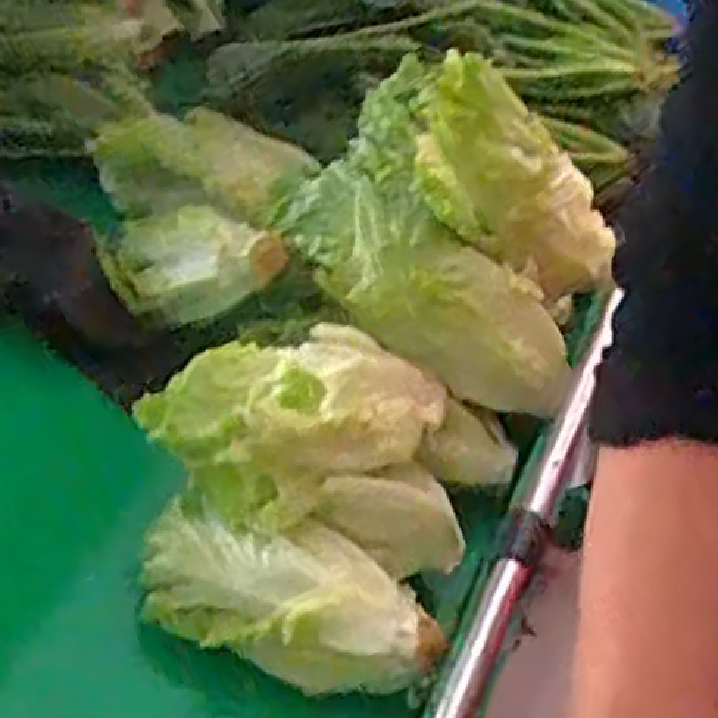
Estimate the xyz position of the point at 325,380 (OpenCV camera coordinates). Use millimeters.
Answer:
(-17, 11, 515)

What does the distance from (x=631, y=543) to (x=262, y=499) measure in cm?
20.7

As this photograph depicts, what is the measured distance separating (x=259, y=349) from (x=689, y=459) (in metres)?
0.250

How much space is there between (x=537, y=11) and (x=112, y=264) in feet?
1.197

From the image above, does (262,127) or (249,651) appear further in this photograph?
(262,127)

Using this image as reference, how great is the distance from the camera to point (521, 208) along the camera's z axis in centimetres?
58.5

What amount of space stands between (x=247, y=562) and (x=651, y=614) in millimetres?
221

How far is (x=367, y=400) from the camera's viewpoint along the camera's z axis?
21.03 inches

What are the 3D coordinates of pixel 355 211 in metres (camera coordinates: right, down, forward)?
(-0.003, -0.083, 0.600)

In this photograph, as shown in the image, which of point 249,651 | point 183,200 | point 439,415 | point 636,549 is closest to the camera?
point 636,549

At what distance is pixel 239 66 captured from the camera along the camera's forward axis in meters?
0.724

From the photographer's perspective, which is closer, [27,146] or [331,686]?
[331,686]

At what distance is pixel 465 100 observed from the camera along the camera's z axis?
0.557 meters

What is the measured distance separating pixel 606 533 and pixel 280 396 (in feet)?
0.668

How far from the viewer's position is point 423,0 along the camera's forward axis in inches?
30.79

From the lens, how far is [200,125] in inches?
28.78

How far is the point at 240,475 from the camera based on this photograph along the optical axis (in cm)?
51.1

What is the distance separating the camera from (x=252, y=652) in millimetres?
514

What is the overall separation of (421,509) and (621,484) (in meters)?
0.199

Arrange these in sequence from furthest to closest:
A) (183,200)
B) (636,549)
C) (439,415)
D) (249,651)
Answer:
1. (183,200)
2. (439,415)
3. (249,651)
4. (636,549)

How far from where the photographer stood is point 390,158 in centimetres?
63.2

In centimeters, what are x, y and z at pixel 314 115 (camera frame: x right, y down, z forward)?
(-3.2, -16.9, 74.3)

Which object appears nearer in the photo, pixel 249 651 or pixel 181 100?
pixel 249 651
